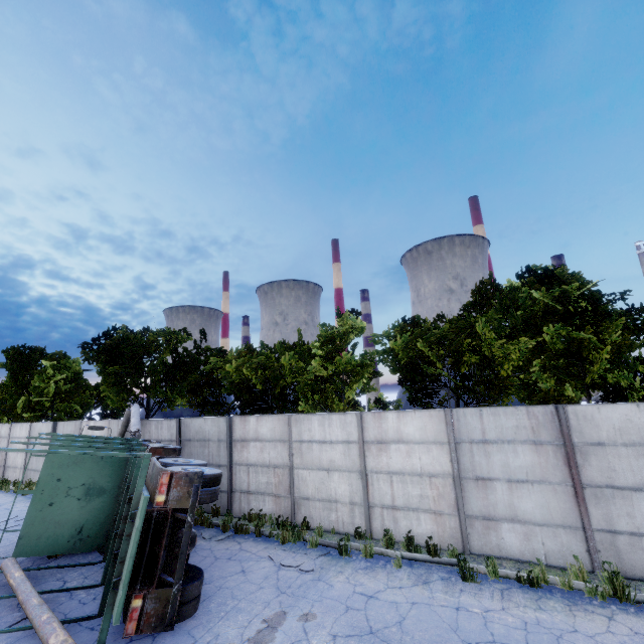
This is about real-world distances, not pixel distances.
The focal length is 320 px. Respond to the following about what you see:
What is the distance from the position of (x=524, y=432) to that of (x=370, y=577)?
5.40 meters

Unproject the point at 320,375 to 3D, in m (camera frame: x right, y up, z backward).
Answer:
(-0.06, -2.27, -13.58)

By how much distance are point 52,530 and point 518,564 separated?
42.3 feet

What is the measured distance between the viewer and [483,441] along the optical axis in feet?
29.7

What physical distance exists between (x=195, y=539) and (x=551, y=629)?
700 cm

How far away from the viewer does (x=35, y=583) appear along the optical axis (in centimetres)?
836

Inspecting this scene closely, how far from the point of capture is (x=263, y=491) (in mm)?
11898

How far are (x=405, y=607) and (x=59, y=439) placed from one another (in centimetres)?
903

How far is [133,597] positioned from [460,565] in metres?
6.89

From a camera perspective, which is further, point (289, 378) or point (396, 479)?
point (289, 378)

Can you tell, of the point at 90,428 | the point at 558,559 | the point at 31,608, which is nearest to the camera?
the point at 31,608

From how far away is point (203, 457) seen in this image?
1343 cm

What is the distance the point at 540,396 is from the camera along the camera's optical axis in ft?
31.6

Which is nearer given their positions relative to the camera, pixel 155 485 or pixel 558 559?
pixel 155 485

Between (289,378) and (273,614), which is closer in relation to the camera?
(273,614)

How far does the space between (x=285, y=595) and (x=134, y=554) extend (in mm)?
3483

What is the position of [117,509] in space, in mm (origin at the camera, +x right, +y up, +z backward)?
(-6136, -5623, -9648)

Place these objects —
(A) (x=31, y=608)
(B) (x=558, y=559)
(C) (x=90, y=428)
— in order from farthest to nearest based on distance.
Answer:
(C) (x=90, y=428) → (B) (x=558, y=559) → (A) (x=31, y=608)

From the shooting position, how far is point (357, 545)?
9.16 m

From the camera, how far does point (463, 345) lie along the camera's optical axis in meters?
12.8

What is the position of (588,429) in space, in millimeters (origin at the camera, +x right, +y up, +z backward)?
(6509, -2621, -7875)

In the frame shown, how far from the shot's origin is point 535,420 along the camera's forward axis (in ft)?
28.2

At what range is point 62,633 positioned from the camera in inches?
228
